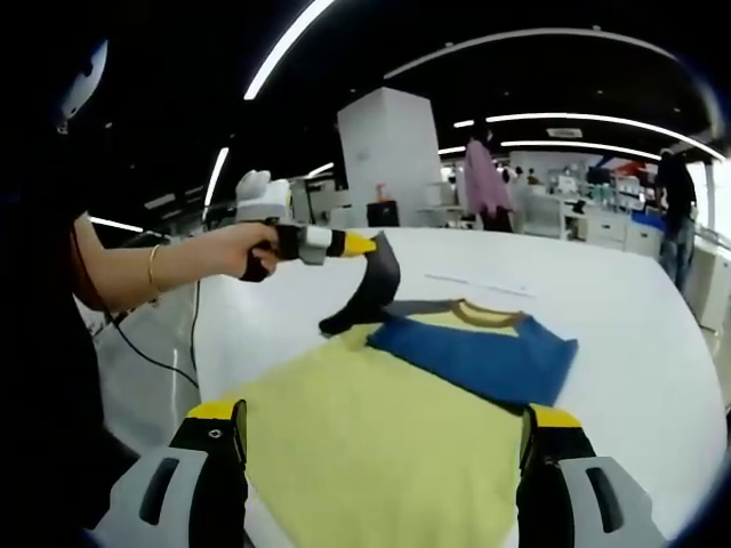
**Can you tell how far the spot at pixel (473,405) is from the camera (millimetres)? Reply in plain English.**
It's 230 millimetres away.

**Note to self: check how much farther the spot at pixel (356,167) is from the camera than the spot at pixel (336,485). Report lengths in millimetres. Reply in plain English.**
Approximately 3029 millimetres.

**What is the true 3D distance from the spot at pixel (336,485) to the spot at pixel (356,167) (millimetres)? Reply in plain English.**
3656 millimetres

**Which of these two is further from the camera: the spot at pixel (211,304), the spot at pixel (344,401)? Reply in plain English.**
That's the spot at pixel (211,304).

**The spot at pixel (255,428) or the spot at pixel (503,300): which one is farther away from the camera? Reply in plain English.**
The spot at pixel (503,300) is farther.

**How long would a straight line from the spot at pixel (344,401) to the spot at pixel (473,405) be (millimetres)? Reply in plain English.**
I get 151 millimetres.

